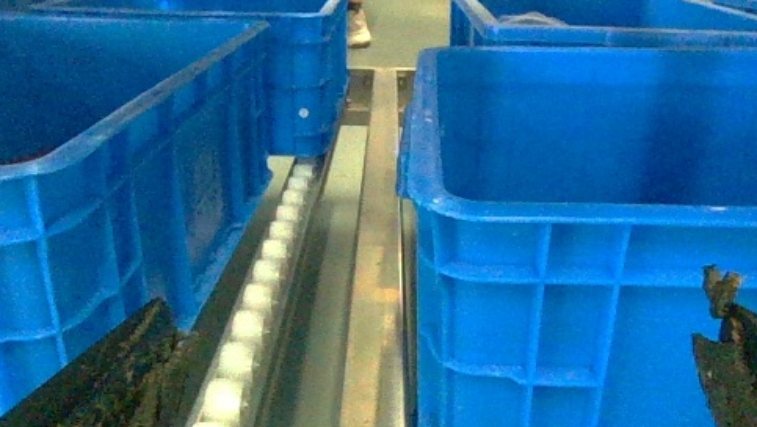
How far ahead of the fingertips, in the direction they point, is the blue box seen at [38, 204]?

About 132 mm

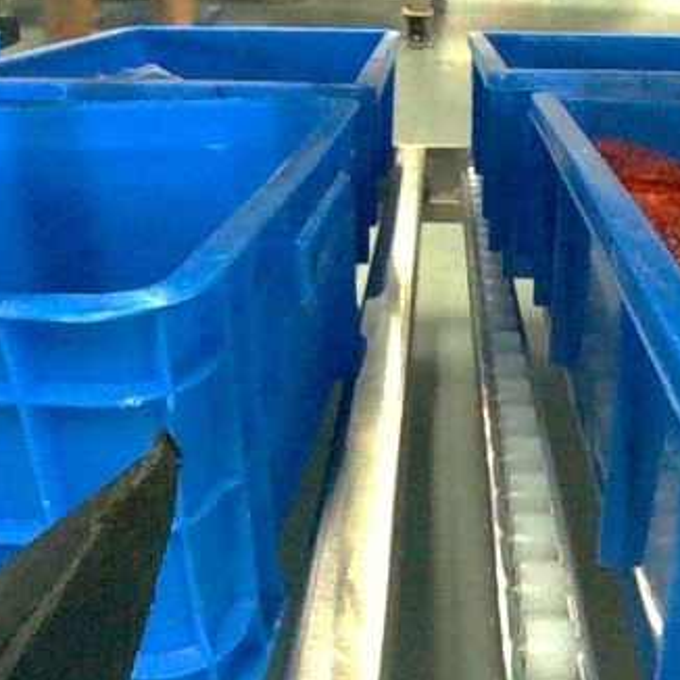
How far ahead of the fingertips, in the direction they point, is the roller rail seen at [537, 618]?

About 167 mm

